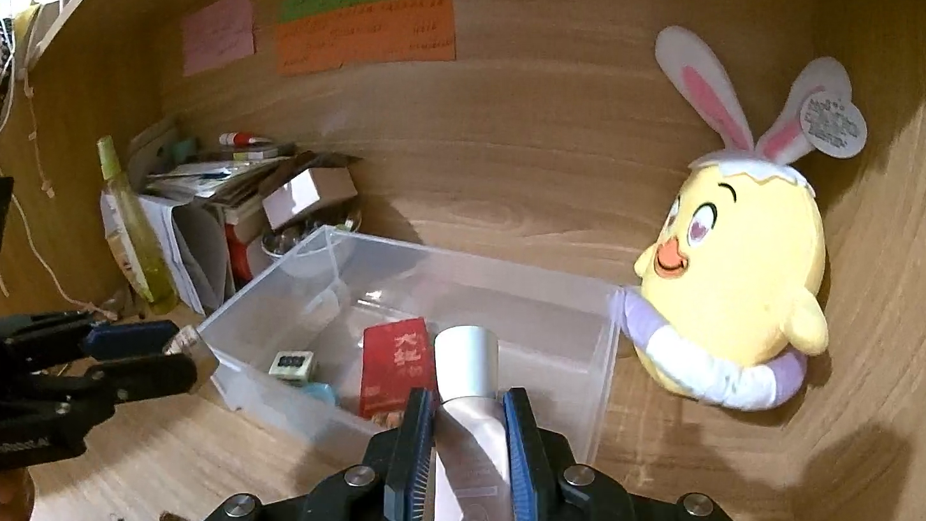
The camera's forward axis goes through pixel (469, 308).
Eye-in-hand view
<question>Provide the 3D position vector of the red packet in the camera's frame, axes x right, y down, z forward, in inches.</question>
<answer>-2.0, 1.5, 12.0</answer>
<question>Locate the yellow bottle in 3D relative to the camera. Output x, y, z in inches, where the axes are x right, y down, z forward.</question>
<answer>-14.1, -2.6, 12.2</answer>
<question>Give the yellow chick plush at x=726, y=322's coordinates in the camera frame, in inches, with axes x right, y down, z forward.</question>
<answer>6.0, 0.4, 7.6</answer>
